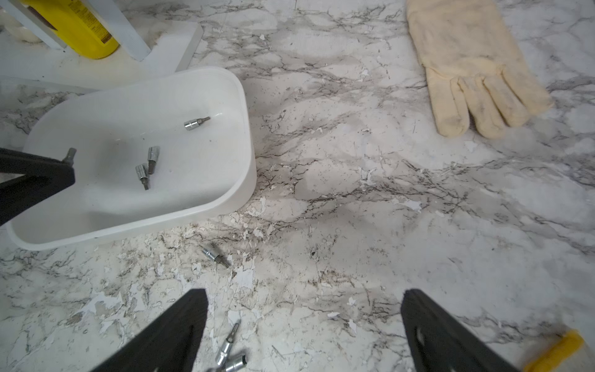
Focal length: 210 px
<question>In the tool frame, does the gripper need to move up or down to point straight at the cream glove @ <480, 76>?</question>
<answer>Up.</answer>
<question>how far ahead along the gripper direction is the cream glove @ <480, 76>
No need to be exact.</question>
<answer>Around 10 inches.</answer>
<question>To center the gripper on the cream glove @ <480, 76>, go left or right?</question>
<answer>Right.</answer>
